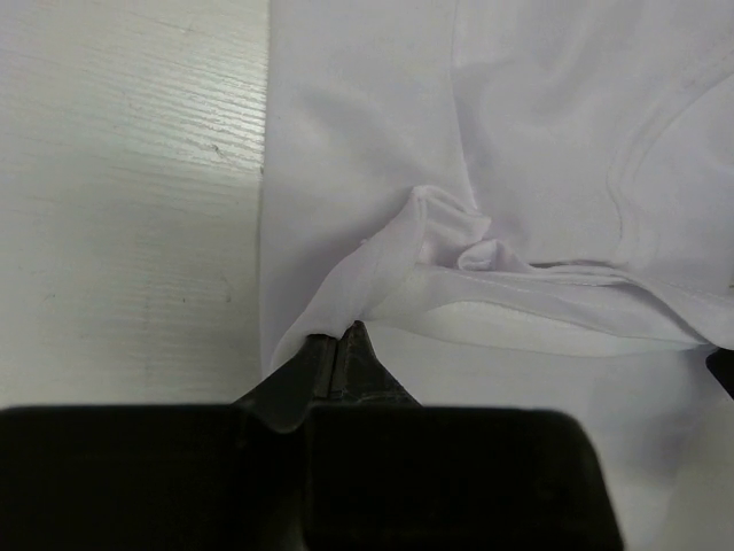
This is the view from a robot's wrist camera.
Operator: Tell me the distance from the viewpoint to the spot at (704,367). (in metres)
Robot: Its depth is about 0.236 metres.
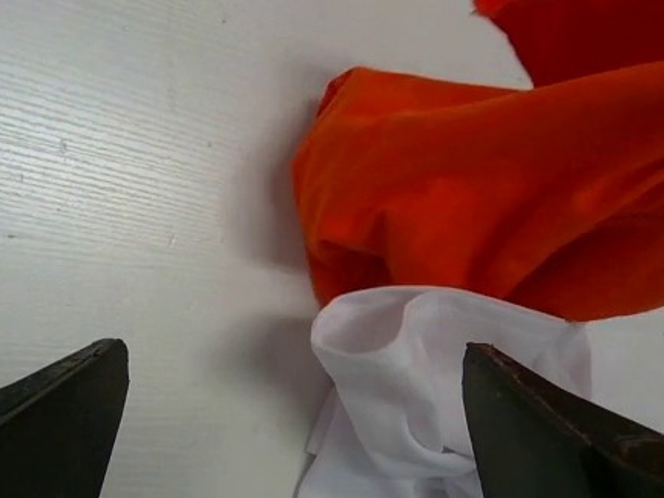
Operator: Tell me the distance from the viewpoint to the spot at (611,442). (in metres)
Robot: Its depth is about 0.084 metres.
